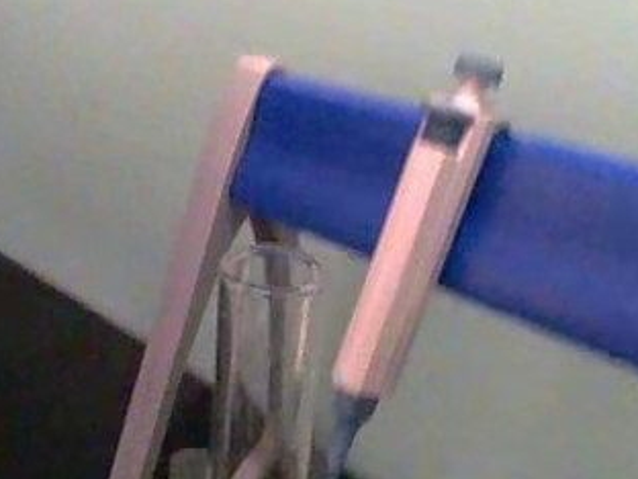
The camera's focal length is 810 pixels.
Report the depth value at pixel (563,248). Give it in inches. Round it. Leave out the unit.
12
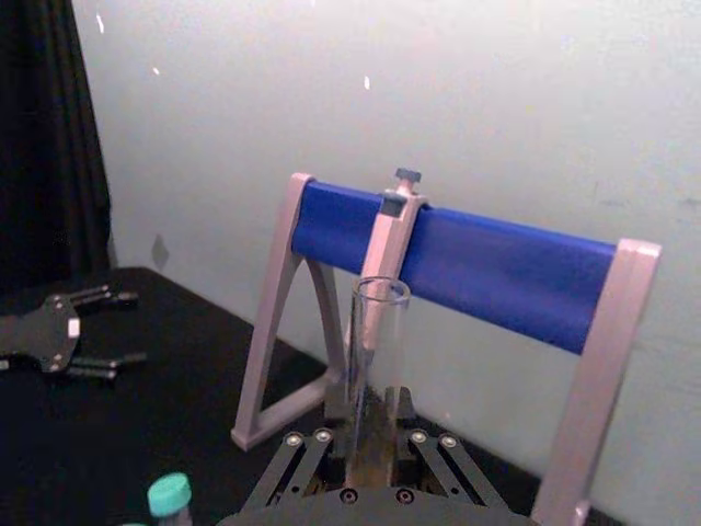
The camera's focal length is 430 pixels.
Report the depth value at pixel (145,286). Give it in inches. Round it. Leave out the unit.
32
